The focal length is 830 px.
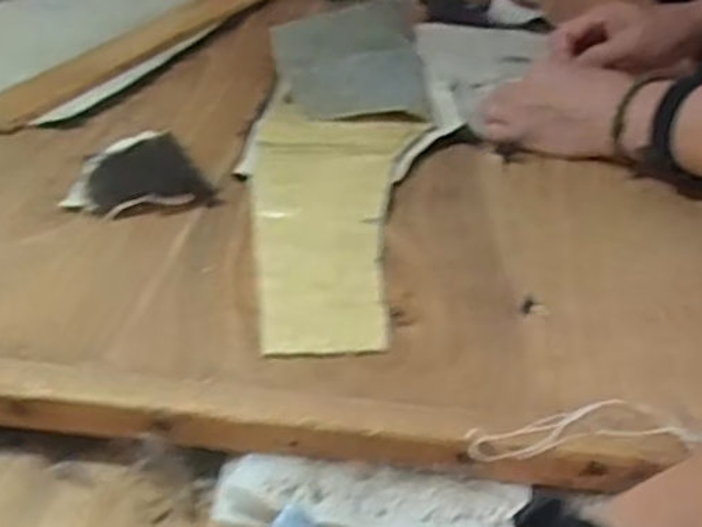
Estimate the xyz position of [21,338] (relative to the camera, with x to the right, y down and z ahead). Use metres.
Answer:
(-0.188, 0.043, 0.466)

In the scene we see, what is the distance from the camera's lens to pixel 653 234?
0.60 m

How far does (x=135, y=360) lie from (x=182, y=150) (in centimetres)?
22.6

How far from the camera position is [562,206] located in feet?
2.03

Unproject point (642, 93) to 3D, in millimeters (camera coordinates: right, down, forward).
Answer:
(217, -126, 643)

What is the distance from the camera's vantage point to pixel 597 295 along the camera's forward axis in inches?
20.79

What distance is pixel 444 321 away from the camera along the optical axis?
494mm

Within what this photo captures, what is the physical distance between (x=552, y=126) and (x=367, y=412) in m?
0.36

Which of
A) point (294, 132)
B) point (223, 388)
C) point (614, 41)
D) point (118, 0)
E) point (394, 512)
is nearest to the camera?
point (394, 512)

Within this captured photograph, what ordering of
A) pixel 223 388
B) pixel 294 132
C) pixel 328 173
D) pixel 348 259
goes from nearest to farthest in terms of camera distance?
pixel 223 388 → pixel 348 259 → pixel 328 173 → pixel 294 132

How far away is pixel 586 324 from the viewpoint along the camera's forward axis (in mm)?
500

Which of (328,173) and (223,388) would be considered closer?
(223,388)

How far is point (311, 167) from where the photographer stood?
2.134ft

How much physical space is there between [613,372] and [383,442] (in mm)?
139

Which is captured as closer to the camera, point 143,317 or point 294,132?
point 143,317

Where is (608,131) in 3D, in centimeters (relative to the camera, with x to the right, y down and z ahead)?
(19.9, -10.2, 66.4)

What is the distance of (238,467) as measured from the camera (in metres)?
0.41

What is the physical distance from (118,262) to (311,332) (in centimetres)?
14.8

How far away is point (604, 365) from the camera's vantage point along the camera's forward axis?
1.527ft

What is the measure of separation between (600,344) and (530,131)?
266mm

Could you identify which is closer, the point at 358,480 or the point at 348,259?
the point at 358,480

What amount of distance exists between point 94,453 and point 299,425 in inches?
4.67

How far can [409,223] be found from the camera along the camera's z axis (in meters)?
0.60
